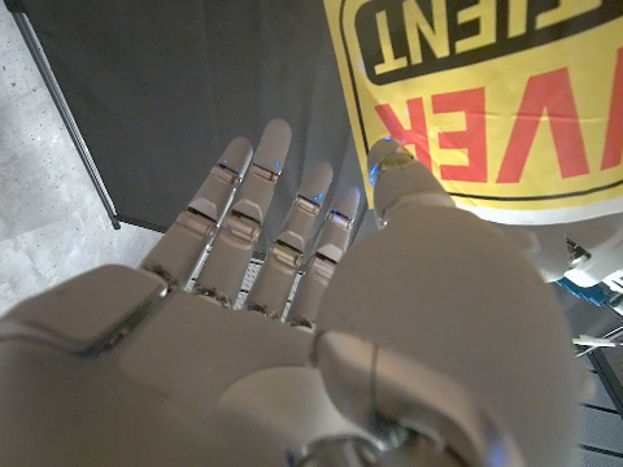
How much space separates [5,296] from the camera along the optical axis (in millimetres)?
662

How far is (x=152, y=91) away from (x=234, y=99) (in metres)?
0.186

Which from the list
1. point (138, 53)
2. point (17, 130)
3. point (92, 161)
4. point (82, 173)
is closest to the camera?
point (138, 53)

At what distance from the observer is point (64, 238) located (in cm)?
82.8

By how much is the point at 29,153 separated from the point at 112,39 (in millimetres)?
387

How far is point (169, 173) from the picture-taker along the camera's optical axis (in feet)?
2.428

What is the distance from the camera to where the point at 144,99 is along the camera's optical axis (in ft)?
2.007

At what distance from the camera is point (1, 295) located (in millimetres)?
651

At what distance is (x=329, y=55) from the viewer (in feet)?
1.701

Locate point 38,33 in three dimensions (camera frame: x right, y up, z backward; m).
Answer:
(-0.561, 0.380, -0.543)

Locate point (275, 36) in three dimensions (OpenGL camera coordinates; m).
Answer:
(-0.066, 0.316, -0.509)

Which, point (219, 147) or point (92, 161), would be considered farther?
point (92, 161)

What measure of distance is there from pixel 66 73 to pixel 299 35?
1.725ft

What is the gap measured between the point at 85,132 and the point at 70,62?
6.56 inches

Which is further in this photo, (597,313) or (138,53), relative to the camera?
(597,313)

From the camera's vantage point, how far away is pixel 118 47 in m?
0.546

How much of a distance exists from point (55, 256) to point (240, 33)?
32.60 inches

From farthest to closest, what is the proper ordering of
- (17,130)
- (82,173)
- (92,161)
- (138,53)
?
(82,173), (92,161), (17,130), (138,53)

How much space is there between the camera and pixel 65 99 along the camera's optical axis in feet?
2.084

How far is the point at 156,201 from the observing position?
0.822m

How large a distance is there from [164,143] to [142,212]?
29.1 centimetres

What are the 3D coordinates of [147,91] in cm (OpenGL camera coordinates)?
(-35.9, 28.5, -59.9)

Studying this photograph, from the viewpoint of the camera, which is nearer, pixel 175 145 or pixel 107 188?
pixel 175 145
